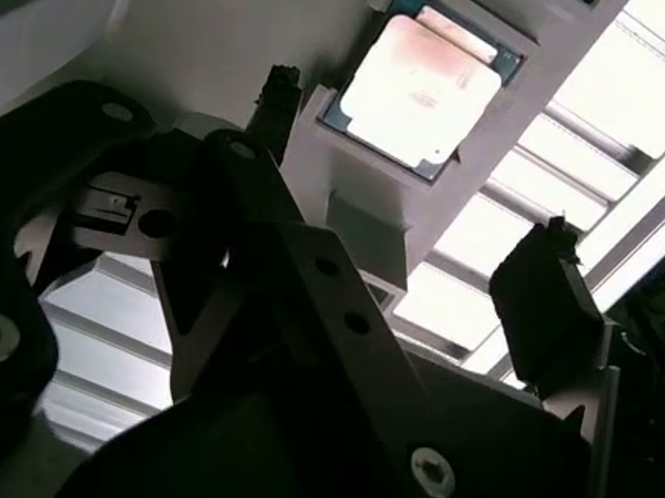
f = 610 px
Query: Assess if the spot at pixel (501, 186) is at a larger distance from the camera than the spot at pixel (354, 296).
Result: yes
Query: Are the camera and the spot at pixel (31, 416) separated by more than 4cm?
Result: yes
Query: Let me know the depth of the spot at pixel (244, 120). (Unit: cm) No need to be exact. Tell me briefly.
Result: 22cm.
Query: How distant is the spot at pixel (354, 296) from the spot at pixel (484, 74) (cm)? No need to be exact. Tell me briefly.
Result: 13cm or so.
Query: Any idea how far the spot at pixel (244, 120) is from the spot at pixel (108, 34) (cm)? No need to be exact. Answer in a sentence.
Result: I'd say 5cm.
